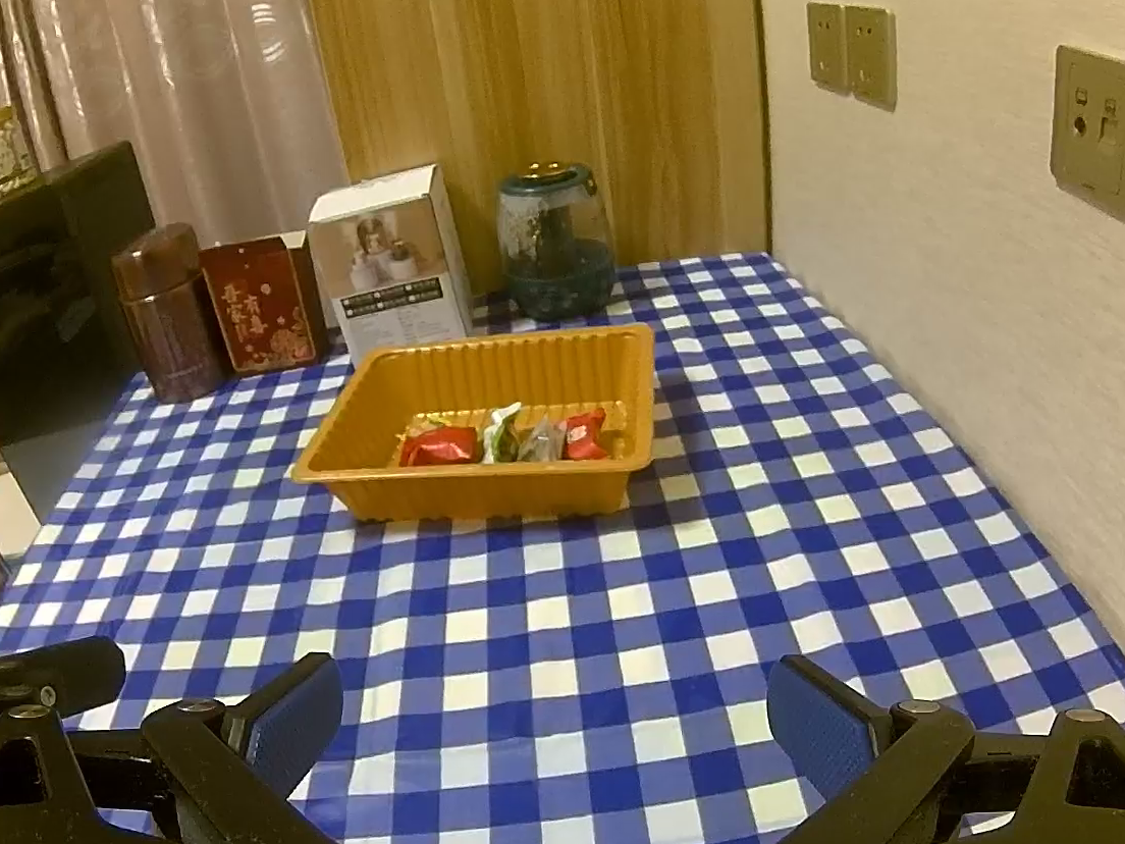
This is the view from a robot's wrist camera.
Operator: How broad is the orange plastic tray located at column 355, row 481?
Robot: 27.4 cm
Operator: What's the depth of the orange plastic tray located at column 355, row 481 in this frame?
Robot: 55.1 cm
